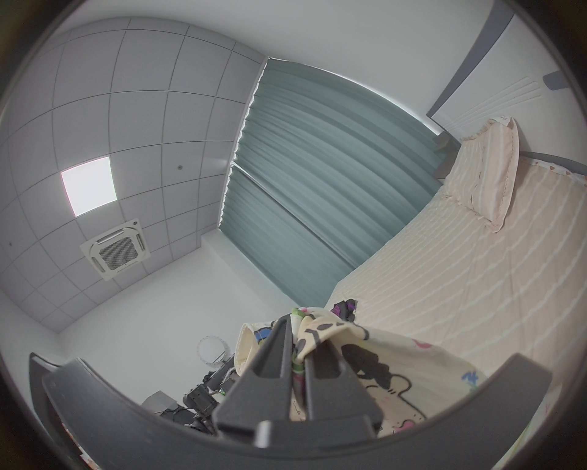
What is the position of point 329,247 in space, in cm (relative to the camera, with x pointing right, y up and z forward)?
(49.1, -16.5, 211.7)

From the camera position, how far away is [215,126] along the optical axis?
5.698 ft

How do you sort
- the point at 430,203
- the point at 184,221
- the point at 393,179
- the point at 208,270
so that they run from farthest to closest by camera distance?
1. the point at 208,270
2. the point at 184,221
3. the point at 393,179
4. the point at 430,203

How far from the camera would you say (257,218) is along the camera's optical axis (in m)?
2.632

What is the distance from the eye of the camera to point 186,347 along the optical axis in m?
1.924

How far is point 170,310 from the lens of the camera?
219.8 cm

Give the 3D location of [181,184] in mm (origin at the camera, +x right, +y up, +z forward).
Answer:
(-1611, 743, 1934)

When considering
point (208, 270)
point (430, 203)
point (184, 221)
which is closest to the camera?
point (430, 203)

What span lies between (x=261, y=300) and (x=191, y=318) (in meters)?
1.328

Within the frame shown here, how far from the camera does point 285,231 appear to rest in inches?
95.23

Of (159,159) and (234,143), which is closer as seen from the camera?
(159,159)

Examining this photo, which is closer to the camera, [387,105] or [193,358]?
[387,105]

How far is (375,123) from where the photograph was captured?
1.270 m

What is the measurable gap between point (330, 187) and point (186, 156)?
1.905 meters

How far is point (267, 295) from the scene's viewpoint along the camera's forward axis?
288.5 centimetres

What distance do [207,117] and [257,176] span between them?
42.51 inches

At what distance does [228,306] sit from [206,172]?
2397 mm

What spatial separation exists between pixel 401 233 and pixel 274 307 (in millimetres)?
2442

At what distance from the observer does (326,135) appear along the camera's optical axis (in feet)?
5.098

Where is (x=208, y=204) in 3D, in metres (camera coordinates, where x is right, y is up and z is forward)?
(-1.582, 0.575, 2.699)

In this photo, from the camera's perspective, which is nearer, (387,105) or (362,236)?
(387,105)

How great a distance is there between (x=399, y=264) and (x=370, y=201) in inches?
35.56

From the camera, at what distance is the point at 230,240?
3343mm
